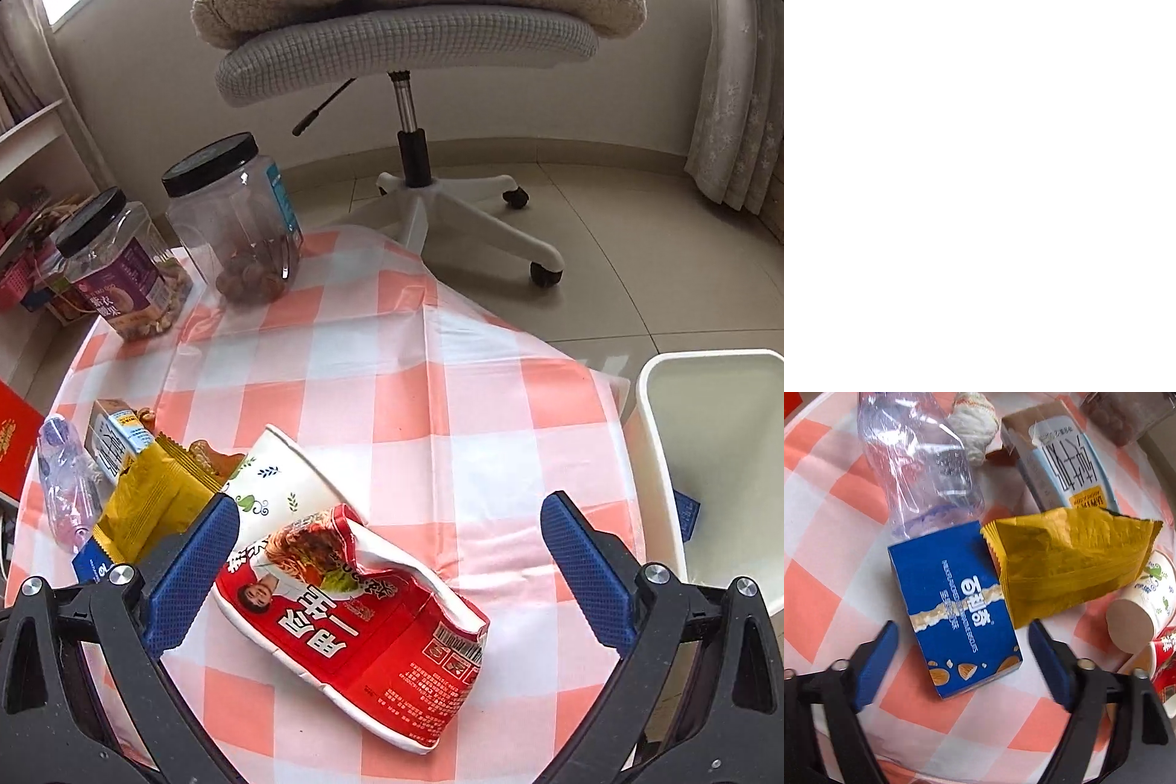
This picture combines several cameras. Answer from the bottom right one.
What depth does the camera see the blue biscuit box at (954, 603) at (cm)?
around 10.9cm
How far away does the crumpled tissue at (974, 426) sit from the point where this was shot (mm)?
around 120mm
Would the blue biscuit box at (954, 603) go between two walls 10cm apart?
yes
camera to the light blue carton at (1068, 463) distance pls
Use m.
around 0.101m
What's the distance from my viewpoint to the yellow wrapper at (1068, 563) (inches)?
around 4.1in
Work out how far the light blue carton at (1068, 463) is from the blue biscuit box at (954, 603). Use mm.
around 108mm
